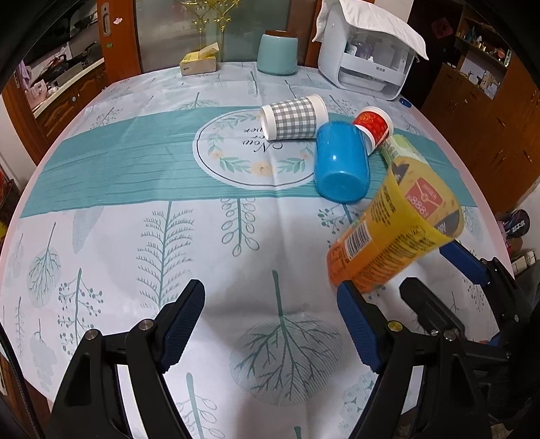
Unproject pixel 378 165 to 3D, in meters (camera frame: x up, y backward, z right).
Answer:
(0.091, -0.306, 0.180)

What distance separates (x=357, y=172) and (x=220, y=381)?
0.797 feet

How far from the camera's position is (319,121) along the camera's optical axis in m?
0.26

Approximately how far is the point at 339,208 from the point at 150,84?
59.7cm

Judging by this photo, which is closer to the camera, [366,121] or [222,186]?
[222,186]

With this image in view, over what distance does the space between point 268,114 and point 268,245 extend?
174mm

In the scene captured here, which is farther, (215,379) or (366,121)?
(366,121)

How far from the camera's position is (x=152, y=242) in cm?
19.4

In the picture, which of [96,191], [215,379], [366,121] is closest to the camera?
[215,379]

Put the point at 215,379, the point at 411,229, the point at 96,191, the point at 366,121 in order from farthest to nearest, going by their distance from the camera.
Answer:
the point at 366,121
the point at 96,191
the point at 215,379
the point at 411,229

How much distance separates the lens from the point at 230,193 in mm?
239

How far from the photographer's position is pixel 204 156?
27.0 cm

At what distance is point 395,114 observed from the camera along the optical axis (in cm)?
46.2

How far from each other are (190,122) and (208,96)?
0.361ft

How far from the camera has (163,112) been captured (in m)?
0.33

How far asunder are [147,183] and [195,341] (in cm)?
19.8

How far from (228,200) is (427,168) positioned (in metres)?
0.20

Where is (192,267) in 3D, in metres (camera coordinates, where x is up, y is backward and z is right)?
(-0.045, -0.186, -0.074)

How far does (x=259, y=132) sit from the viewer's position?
12.19 inches

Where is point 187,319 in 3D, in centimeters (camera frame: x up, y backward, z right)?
(-4.8, -8.7, -4.0)

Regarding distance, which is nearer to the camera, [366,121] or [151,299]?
[151,299]

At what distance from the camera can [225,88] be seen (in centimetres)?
40.6

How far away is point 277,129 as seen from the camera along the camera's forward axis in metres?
0.27
